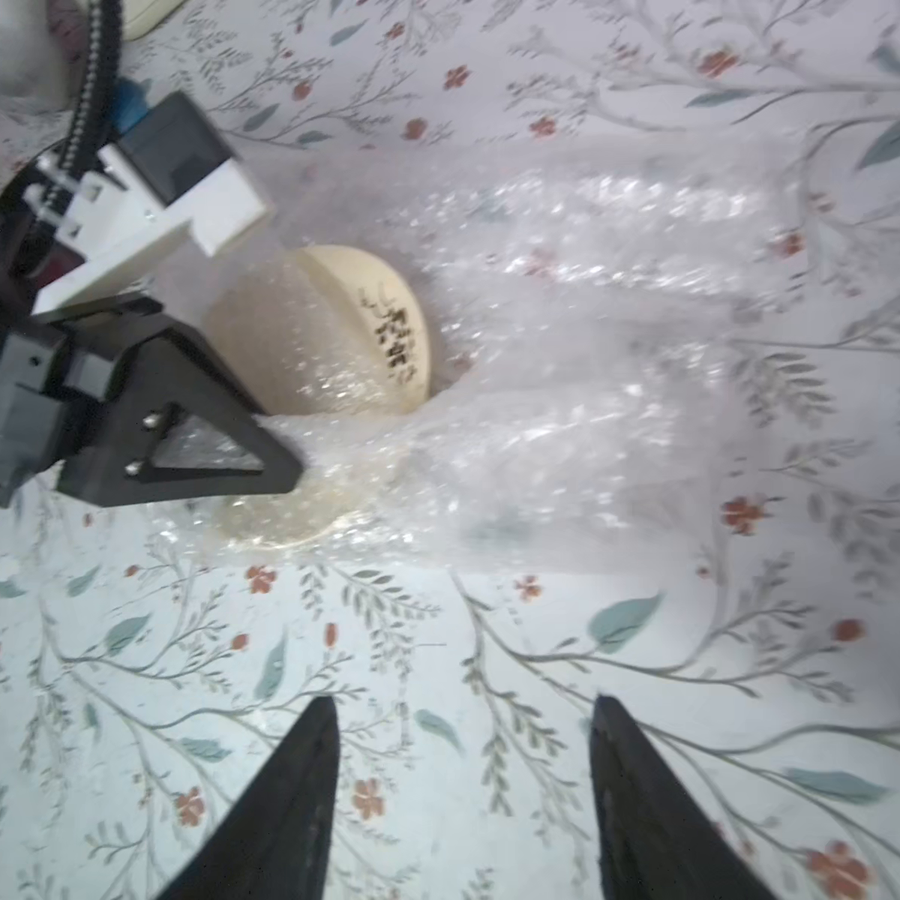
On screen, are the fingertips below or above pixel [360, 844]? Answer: Above.
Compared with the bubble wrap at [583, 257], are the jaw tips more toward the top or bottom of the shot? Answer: Bottom.
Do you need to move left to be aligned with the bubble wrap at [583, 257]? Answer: No.
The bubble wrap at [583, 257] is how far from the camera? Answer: Roughly 9.7 inches.
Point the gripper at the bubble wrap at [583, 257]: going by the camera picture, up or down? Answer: Up.
